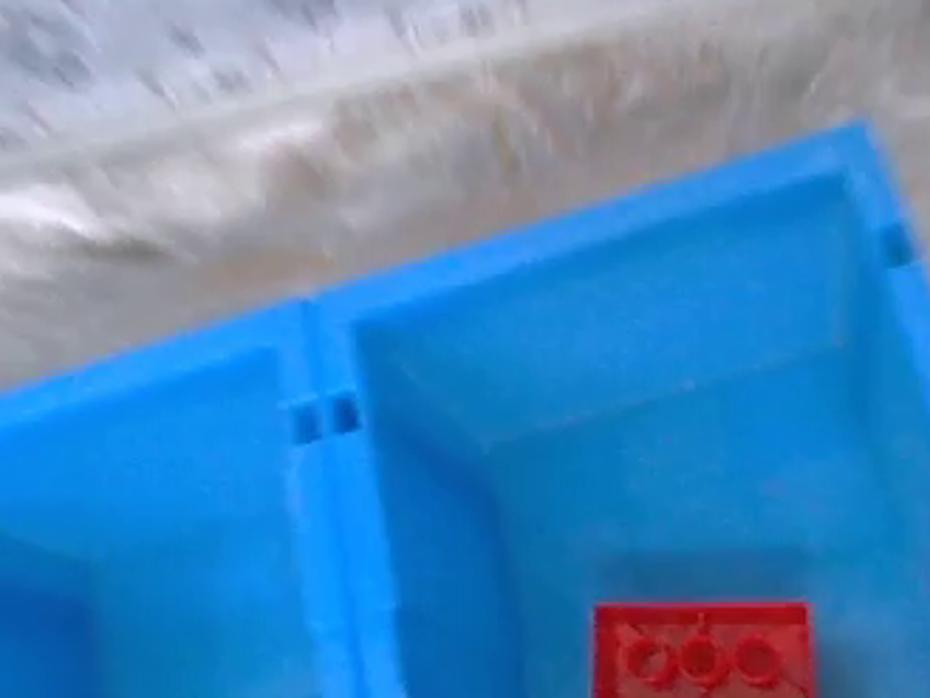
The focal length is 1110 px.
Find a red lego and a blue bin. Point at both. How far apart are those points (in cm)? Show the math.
Red lego: at (668, 657), depth ≈ 32.0 cm
Blue bin: at (691, 388), depth ≈ 37.3 cm
Offset in the image plane ≈ 7.7 cm
Depth offset = 37.3 − 32.0 = 5.3 cm
Straight-line distance = √(offset in the image plane² + depth offset²) = √(7.7² + 5.3²) = 9.3 cm
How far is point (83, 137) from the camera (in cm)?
48.8
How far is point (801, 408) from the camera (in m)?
0.364
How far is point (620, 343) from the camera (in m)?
0.334
